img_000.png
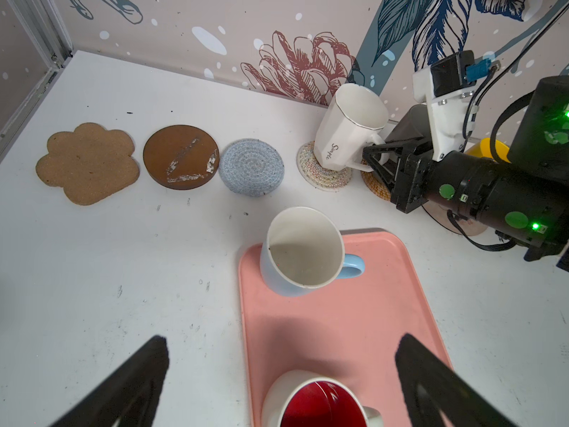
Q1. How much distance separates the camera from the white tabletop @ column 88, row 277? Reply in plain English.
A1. Maybe 27.8 cm.

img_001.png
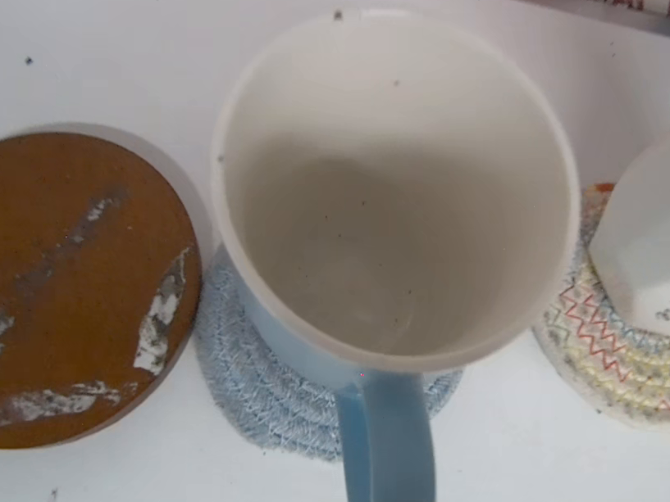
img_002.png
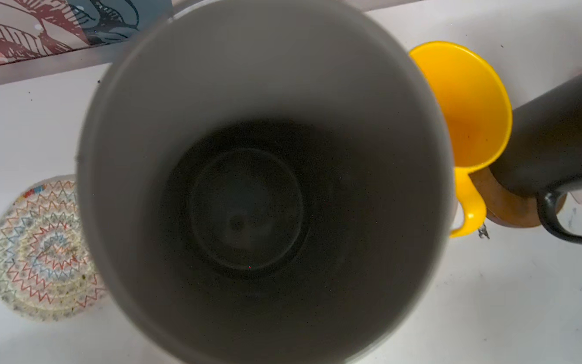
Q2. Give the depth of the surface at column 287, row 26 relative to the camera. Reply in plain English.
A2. 7.4 cm or so.

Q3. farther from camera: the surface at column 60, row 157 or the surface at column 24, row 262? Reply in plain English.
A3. The surface at column 60, row 157 is deeper.

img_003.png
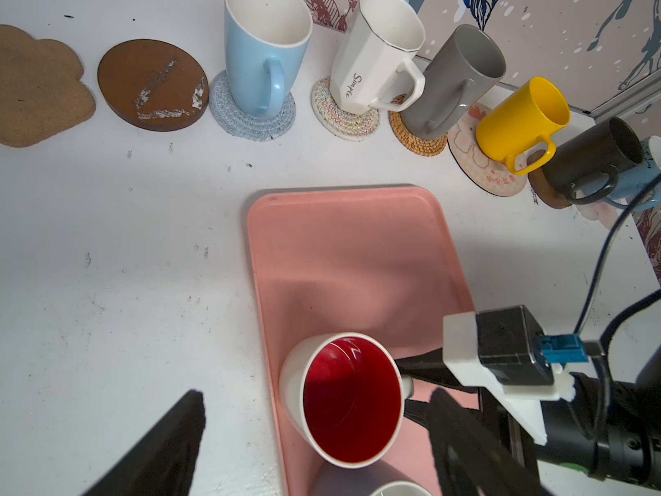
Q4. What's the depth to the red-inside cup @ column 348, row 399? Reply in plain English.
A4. It's roughly 27.9 cm from the lens.

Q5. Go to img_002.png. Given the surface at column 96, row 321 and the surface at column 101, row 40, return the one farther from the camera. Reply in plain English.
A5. The surface at column 101, row 40 is further.

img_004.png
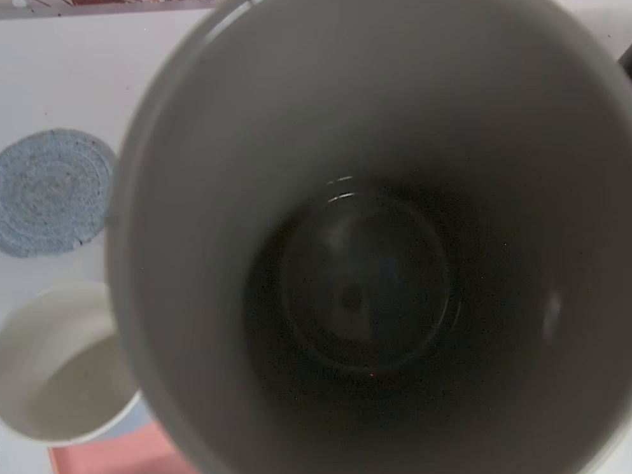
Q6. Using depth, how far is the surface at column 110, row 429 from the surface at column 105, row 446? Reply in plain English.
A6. roughly 11.1 cm

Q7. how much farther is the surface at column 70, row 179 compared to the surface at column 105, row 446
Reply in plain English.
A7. Depth difference is 7.2 cm.

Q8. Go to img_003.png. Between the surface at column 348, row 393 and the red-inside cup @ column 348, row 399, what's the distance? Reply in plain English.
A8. It's about 0.5 cm.

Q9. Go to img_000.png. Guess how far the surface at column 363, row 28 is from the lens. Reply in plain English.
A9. 42.6 cm or so.

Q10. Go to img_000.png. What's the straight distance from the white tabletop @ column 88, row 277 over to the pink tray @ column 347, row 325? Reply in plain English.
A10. Close to 32.5 cm.

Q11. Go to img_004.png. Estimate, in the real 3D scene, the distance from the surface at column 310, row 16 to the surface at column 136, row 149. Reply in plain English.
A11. I'd say 3.2 cm.

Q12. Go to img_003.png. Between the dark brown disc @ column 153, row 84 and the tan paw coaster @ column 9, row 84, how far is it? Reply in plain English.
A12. The distance is about 12.2 cm.

